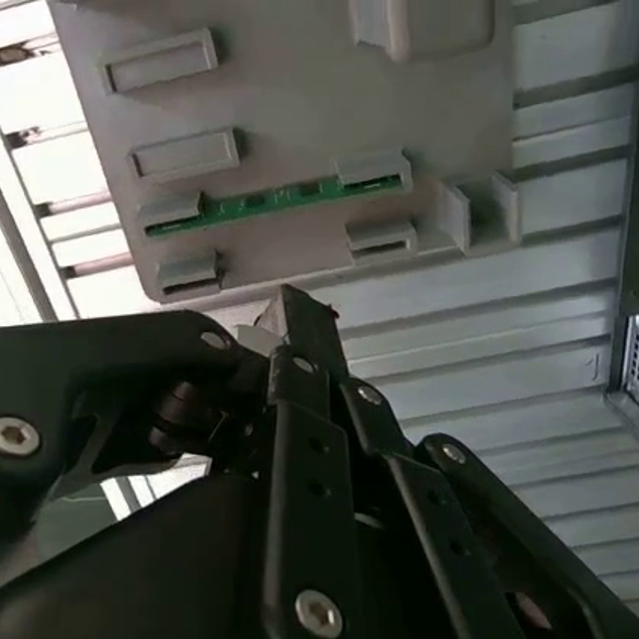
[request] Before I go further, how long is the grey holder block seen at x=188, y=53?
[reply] 5.6 centimeters
